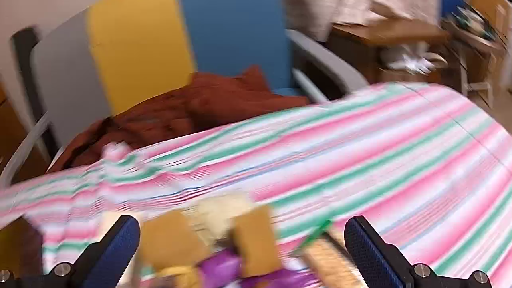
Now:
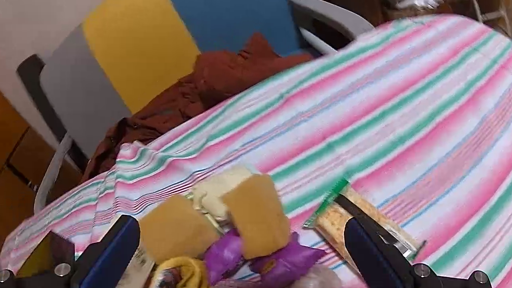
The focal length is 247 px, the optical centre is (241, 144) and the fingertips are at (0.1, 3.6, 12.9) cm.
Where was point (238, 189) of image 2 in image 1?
[251, 213]
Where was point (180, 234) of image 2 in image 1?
[177, 246]
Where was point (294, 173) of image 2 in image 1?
[283, 206]
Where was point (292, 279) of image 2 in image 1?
out of view
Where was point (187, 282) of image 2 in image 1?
out of view
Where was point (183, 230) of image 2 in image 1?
[185, 243]
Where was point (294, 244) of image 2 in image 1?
[286, 268]
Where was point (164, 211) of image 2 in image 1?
[165, 221]
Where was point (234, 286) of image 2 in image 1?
out of view
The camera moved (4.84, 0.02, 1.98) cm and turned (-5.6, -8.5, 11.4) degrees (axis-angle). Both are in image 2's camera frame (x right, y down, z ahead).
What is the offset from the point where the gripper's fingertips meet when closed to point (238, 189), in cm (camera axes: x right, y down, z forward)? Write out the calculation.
Match in image 1: (251, 213)
Lens distortion: small
Without the rotation = (251, 213) rotated by (5.6, 8.5, -11.4) degrees = (299, 182)
Disparity in x = 299 − 238 = 61 px
Pixels from centre = 299 − 241 = 58 px
Depth = (focal length × move right − pixels from centre × move ahead) / disparity = (247 × 4.84 − 58 × 1.98) / 61 = (1195.48 − 114.84) / 61 = 1080.64 / 61 = 17.7 cm
Right of the camera = (x − centre x) × depth / focal length = (238 − 241) × 17.7 / 247 = -0.2 cm
Down from the camera = (y − centre y) × depth / focal length = (189 − 144) × 17.7 / 247 = 3.2 cm
Offset = (right, down, depth) − fingertips = (-0.2, 3.2, 17.7) − (0.1, 3.6, 12.9) = (-0.3, -0.4, 4.8) cm
Between the fingers? no
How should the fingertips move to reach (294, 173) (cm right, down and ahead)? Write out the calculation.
Match in image 1: (283, 206)
Lens distortion: small
Without the rotation = (283, 206) rotated by (5.6, 8.5, -11.4) degrees = (330, 170)
Disparity in x = 330 − 294 = 36 px
Pixels from centre = 330 − 241 = 89 px
Depth = (focal length × move right − pixels from centre × move ahead) / disparity = (247 × 4.84 − 89 × 1.98) / 36 = (1195.48 − 176.22) / 36 = 1019.26 / 36 = 28.3 cm
Right of the camera = (x − centre x) × depth / focal length = (294 − 241) × 28.3 / 247 = 6.1 cm
Down from the camera = (y − centre y) × depth / focal length = (173 − 144) × 28.3 / 247 = 3.3 cm
Offset = (right, down, depth) − fingertips = (6.1, 3.3, 28.3) − (0.1, 3.6, 12.9) = (6.0, -0.3, 15.4) cm
Between the fingers? no
